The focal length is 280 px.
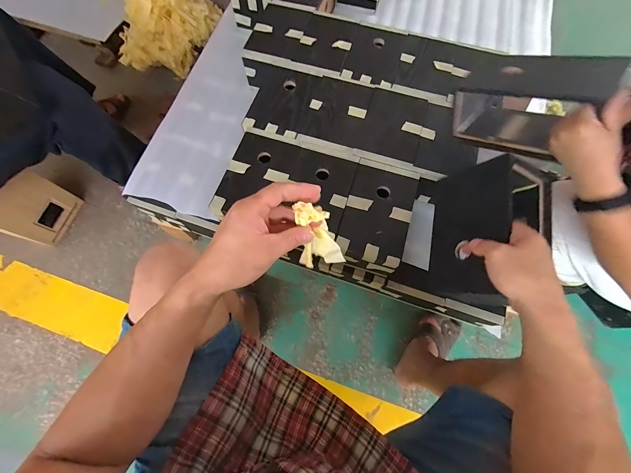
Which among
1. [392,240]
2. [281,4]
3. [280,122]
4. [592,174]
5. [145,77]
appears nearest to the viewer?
[592,174]

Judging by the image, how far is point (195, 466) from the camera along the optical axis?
334mm

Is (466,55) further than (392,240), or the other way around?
(466,55)

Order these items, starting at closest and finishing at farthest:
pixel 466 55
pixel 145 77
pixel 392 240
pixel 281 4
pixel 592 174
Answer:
pixel 592 174
pixel 392 240
pixel 466 55
pixel 281 4
pixel 145 77

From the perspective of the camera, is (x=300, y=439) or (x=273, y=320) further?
(x=273, y=320)

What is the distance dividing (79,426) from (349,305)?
70.1 centimetres

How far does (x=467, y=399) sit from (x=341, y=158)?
0.486 meters

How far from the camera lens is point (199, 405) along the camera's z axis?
14.20 inches

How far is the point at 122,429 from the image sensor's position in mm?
287

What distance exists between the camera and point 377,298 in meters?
0.887

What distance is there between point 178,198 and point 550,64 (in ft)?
2.869

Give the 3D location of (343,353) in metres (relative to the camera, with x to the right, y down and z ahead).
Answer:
(0.084, 0.355, 0.839)

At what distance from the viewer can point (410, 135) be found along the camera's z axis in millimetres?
649

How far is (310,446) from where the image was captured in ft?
1.414

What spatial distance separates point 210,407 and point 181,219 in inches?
19.24

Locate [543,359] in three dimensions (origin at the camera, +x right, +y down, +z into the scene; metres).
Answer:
(0.245, 0.131, 0.297)

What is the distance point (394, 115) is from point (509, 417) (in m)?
0.608

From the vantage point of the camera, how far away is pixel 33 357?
2.745 ft

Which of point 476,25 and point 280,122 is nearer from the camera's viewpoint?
point 280,122

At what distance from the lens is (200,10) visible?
1123 mm

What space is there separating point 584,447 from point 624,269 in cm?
33.4

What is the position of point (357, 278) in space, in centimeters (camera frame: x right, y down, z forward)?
(9.9, 9.9, 65.7)

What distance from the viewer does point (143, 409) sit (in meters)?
0.291
